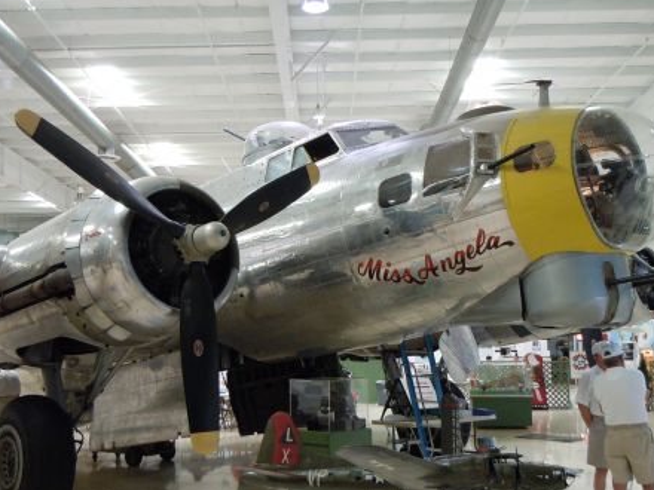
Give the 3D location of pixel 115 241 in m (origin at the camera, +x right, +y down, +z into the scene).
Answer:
(-1.55, -0.03, 5.17)

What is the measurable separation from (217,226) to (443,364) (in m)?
3.93

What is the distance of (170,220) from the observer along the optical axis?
5227mm

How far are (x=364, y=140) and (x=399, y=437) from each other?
590 cm

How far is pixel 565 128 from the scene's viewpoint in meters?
4.72

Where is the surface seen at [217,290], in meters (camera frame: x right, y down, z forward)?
(-0.84, 0.35, 5.45)

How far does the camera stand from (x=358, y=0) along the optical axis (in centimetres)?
1163

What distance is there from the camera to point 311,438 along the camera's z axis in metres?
5.97

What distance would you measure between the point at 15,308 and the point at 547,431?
11.0 meters

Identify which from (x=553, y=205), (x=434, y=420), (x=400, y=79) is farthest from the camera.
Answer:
(x=400, y=79)

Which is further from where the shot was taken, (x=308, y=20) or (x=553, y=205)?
(x=308, y=20)

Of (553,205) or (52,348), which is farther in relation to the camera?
(52,348)

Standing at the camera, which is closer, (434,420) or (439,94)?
(434,420)

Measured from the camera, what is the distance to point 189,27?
1224 cm

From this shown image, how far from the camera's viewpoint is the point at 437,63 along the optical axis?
14062mm

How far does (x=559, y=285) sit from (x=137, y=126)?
14.2 meters

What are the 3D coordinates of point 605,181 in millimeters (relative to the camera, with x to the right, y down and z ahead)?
(1828, -411, 4767)

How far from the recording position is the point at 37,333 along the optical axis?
597 centimetres

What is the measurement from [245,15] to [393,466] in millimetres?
9690

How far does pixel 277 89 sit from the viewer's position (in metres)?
15.2

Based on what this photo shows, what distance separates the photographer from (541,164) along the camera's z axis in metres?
4.67

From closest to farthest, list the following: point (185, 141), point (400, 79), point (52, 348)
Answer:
point (52, 348), point (400, 79), point (185, 141)

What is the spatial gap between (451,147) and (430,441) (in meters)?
4.09
